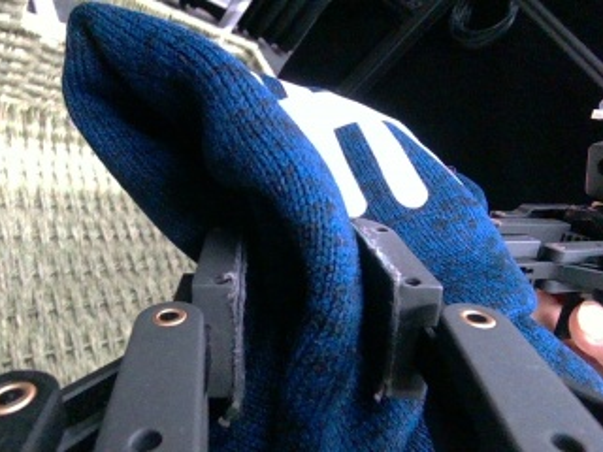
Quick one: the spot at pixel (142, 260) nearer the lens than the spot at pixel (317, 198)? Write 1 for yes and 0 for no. 0
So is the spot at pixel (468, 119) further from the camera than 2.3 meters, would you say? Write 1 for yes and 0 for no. 0
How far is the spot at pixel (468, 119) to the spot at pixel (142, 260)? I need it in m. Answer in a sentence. The 3D distance between the spot at pixel (468, 119) and the spot at pixel (142, 260) comes to 1.573 meters.
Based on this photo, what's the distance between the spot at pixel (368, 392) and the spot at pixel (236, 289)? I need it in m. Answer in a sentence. The spot at pixel (368, 392) and the spot at pixel (236, 289) are 0.036 meters apart.
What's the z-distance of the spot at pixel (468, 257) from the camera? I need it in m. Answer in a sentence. Looking through the camera, the spot at pixel (468, 257) is about 0.140 meters away.
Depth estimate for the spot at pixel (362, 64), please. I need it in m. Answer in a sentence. The distance from the camera to the spot at pixel (362, 64) is 1.775 meters.
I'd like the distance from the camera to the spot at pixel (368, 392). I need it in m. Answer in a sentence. The spot at pixel (368, 392) has a depth from the camera of 0.088 meters.
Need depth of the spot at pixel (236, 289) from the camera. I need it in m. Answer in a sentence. The image puts the spot at pixel (236, 289) at a depth of 0.079 meters.
